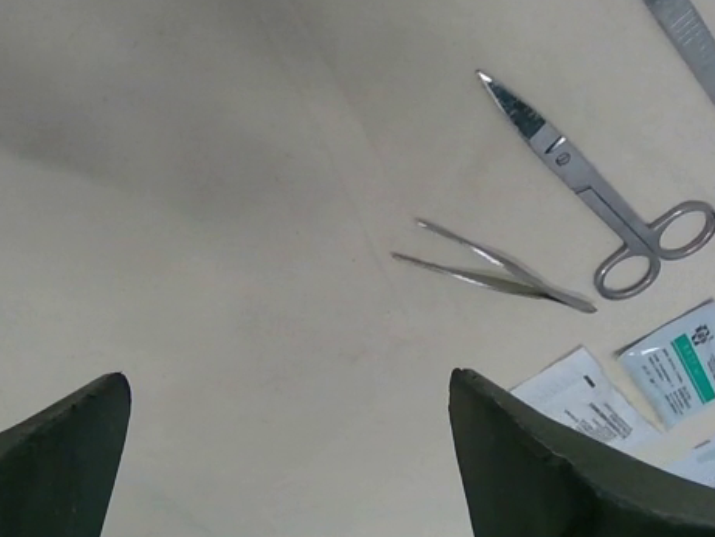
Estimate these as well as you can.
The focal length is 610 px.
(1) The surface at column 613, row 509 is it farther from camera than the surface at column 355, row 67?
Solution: No.
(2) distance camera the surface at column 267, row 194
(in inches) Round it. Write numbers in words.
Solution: Eight inches.
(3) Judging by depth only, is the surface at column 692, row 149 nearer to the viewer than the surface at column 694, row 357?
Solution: Yes.
